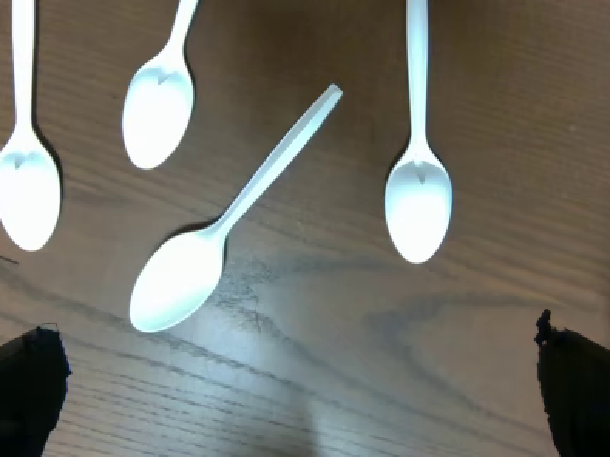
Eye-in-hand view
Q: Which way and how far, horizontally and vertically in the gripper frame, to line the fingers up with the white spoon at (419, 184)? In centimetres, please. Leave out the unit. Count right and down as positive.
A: [6.9, 5.3]
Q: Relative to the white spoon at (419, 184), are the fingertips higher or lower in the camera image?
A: lower
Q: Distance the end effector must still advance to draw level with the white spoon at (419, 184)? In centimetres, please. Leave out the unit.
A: 17.9
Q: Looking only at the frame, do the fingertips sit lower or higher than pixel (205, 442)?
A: higher
